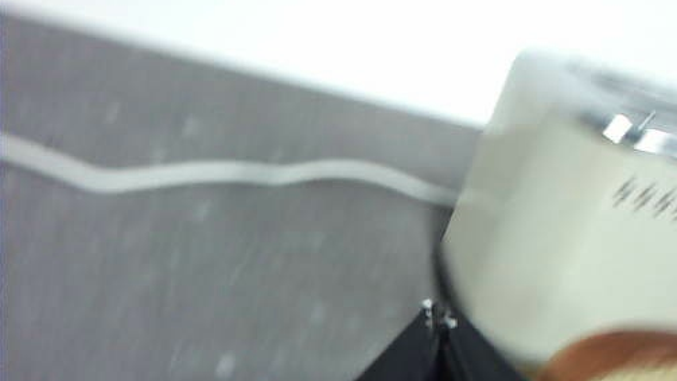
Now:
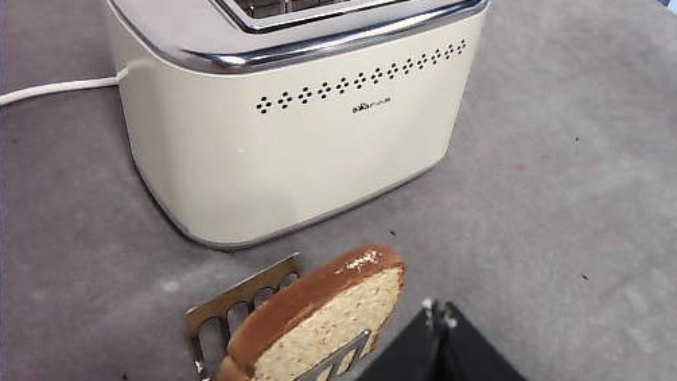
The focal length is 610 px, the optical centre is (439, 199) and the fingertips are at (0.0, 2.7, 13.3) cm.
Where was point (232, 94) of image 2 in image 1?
[597, 170]
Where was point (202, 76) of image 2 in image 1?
[579, 143]
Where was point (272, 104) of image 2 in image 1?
[628, 198]
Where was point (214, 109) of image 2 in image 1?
[571, 180]
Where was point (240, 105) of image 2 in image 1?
[598, 185]
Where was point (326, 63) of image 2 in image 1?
out of view
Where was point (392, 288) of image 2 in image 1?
out of view
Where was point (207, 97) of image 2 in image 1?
[572, 166]
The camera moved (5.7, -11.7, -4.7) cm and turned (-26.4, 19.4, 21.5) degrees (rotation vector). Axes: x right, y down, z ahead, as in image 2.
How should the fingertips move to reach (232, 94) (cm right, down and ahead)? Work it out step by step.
Same point in image 1: (597, 170)
Lens distortion: small
Without the rotation = (597, 170) rotated by (26.4, -19.4, -21.5) degrees = (313, -157)
Disparity in y = -157 - 94 = -251 px
Pixels from centre = -157 - 199 = -356 px
Depth = (focal length * move down - pixels from centre * move ahead) / disparity = (610 * (-11.7) - (-356) * (-4.7)) / (-251) = (-7137 - 1673.2) / (-251) = -8810.2 / (-251) = 35.1 cm
Right of the camera = (x - centre x) * depth / focal length = (232 - 439) * 35.1 / 610 = -11.9 cm
Down from the camera = (y - centre y) * depth / focal length = (94 - 199) * 35.1 / 610 = -6.0 cm
Offset = (right, down, depth) - fingertips = (-11.9, -6.0, 35.1) - (0.0, 2.7, 13.3) = (-11.9, -8.7, 21.8) cm
Would the fingertips close on that exact spot? no
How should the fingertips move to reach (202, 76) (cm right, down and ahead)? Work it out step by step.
Same point in image 1: (579, 143)
Lens distortion: small
Without the rotation = (579, 143) rotated by (26.4, -19.4, -21.5) degrees = (282, -186)
Disparity in y = -186 - 76 = -262 px
Pixels from centre = -186 - 199 = -385 px
Depth = (focal length * move down - pixels from centre * move ahead) / disparity = (610 * (-11.7) - (-385) * (-4.7)) / (-262) = (-7137 - 1809.5) / (-262) = -8946.5 / (-262) = 34.1 cm
Right of the camera = (x - centre x) * depth / focal length = (202 - 439) * 34.1 / 610 = -13.2 cm
Down from the camera = (y - centre y) * depth / focal length = (76 - 199) * 34.1 / 610 = -6.9 cm
Offset = (right, down, depth) - fingertips = (-13.2, -6.9, 34.1) - (0.0, 2.7, 13.3) = (-13.2, -9.6, 20.8) cm
Would the fingertips close on that exact spot? no
